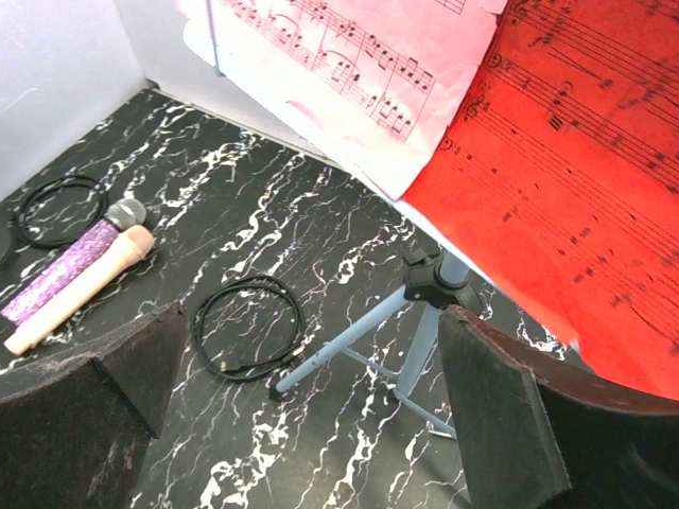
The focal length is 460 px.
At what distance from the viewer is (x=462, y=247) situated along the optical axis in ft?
0.61

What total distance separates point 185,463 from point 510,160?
525 millimetres

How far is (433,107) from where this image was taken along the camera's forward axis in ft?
0.60

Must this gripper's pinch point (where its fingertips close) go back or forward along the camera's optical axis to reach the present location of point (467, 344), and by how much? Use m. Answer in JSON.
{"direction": "back", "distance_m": 0.030}

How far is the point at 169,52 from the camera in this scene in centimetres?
84.7

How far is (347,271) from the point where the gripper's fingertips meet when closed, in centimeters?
54.4

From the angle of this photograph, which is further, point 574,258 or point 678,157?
point 574,258

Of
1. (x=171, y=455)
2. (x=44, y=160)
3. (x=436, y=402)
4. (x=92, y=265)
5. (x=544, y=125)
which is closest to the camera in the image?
(x=544, y=125)

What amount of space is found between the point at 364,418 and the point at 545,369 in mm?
515

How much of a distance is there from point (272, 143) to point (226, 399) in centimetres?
46.8

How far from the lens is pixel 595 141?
15.0 cm

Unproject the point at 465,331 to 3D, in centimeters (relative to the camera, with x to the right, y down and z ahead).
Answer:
(3.3, 2.0, 12.1)

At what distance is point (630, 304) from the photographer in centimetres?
15.0

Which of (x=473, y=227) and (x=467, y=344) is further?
(x=473, y=227)

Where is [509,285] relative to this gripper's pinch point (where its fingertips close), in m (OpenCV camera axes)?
(0.074, -0.007, 0.026)

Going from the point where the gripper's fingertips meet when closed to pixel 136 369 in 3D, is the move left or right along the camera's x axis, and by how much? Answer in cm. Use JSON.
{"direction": "left", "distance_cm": 3.9}

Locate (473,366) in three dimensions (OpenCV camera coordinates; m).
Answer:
(0.033, 0.028, 0.114)

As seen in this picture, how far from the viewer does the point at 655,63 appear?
0.13 m

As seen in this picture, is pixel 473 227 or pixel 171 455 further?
pixel 171 455

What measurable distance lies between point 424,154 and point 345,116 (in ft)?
0.15

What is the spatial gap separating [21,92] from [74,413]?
84.4 centimetres

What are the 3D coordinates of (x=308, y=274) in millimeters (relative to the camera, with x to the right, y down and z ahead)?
(-47, 30, 687)

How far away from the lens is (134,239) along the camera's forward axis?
665 millimetres

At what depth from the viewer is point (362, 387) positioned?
59.3cm

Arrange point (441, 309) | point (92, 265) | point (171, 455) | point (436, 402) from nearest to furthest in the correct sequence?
point (441, 309) → point (171, 455) → point (436, 402) → point (92, 265)

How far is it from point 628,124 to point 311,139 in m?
0.13

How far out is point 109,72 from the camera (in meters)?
0.86
